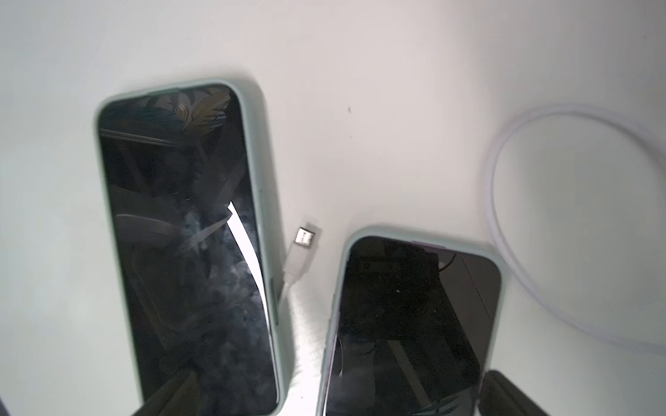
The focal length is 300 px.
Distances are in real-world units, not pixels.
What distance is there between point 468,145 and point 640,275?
0.100m

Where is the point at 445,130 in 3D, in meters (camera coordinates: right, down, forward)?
(0.053, -0.034, 0.142)

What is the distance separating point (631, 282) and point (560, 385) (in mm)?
57

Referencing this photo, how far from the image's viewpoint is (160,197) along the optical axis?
141 millimetres

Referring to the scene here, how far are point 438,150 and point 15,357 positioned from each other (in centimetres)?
23.7

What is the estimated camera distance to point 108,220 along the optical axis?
0.144m

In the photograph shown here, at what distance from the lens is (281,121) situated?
0.476ft

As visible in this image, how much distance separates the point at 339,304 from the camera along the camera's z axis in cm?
14.0

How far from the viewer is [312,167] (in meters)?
0.146

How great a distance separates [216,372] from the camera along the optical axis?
145 millimetres

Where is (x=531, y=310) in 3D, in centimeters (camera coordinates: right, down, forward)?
(9.6, 4.7, 14.5)

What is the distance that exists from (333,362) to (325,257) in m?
0.046

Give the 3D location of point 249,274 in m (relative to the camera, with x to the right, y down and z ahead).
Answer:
(-0.039, 0.029, 0.140)

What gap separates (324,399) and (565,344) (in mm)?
119

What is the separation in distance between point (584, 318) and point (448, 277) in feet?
0.236

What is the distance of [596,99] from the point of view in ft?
0.450

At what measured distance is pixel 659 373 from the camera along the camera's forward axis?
0.143m

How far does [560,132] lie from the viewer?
13.9 centimetres
